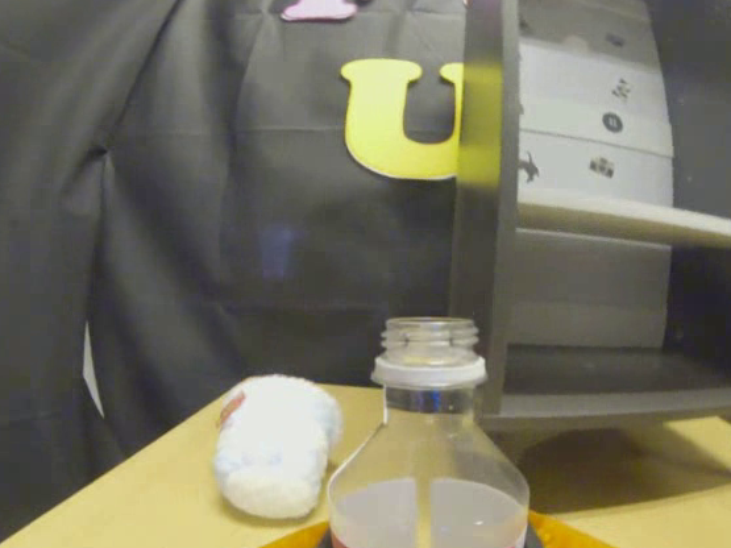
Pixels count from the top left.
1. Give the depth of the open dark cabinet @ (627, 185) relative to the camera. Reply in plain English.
The camera sees the open dark cabinet @ (627, 185) at a depth of 22.8 in.
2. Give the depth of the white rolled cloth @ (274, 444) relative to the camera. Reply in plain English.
The camera sees the white rolled cloth @ (274, 444) at a depth of 13.1 in.
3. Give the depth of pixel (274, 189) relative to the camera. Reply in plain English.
The camera sees pixel (274, 189) at a depth of 31.8 in.
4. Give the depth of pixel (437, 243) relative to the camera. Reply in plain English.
The camera sees pixel (437, 243) at a depth of 30.5 in.
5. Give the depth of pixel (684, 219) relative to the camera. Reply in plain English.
The camera sees pixel (684, 219) at a depth of 12.3 in.
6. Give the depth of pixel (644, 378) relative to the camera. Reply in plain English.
The camera sees pixel (644, 378) at a depth of 15.4 in.
